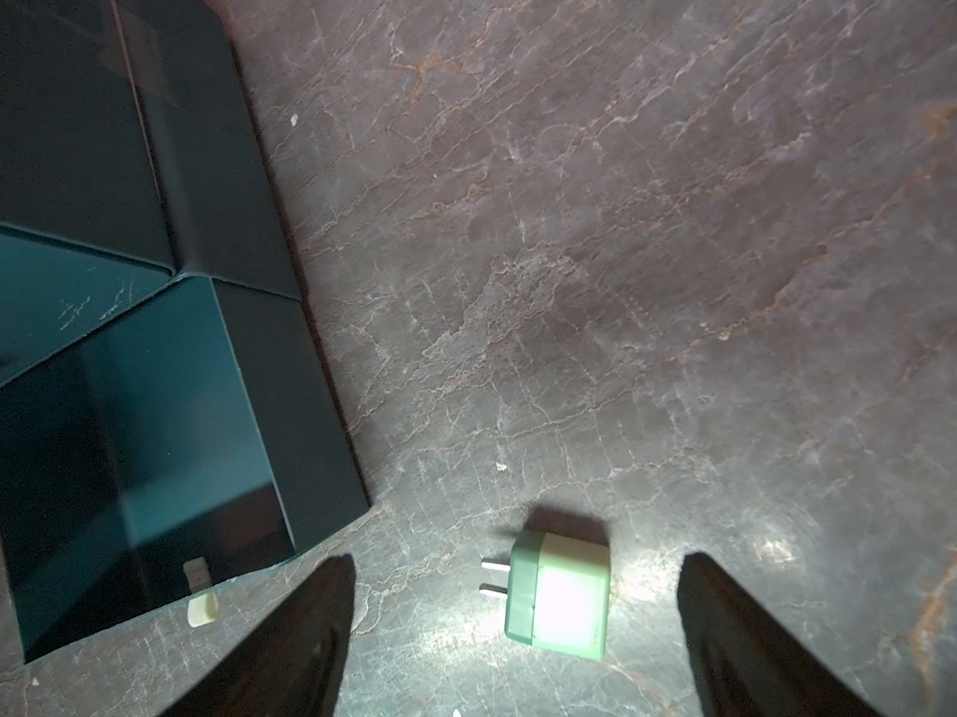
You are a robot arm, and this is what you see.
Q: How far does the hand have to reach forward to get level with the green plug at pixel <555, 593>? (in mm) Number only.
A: 54
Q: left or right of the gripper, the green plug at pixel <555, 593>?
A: right
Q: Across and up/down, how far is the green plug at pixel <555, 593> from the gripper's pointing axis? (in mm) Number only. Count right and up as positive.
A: (19, -83)
